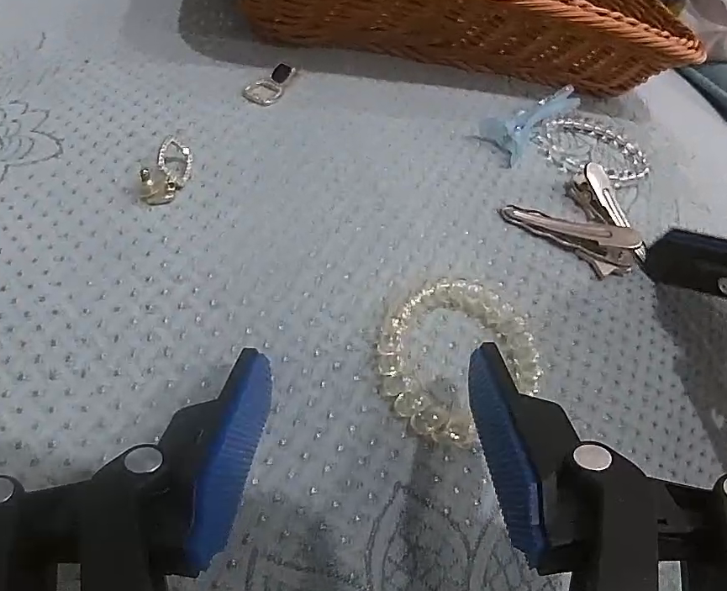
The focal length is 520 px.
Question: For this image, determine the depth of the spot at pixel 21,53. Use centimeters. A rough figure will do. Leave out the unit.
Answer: 18

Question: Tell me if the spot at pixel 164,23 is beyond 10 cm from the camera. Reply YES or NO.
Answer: YES

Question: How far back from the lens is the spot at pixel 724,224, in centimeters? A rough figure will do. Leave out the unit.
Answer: 24

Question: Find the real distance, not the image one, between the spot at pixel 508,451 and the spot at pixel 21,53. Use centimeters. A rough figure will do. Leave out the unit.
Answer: 25

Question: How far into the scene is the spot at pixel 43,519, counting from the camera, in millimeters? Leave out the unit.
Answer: 67

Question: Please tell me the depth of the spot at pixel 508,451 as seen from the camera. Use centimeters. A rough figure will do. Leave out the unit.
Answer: 9

